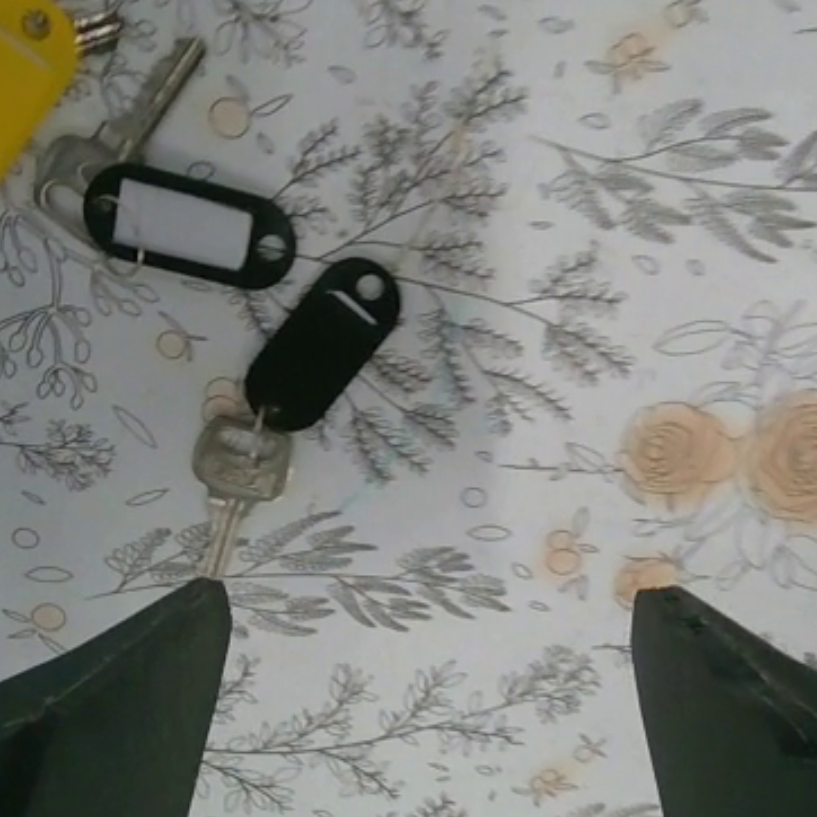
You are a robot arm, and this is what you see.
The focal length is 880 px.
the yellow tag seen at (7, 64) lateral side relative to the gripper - left
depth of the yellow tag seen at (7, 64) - 0.187 meters
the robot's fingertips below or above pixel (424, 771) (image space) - above
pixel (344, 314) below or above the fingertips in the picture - above
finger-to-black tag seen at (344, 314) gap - 0.093 meters
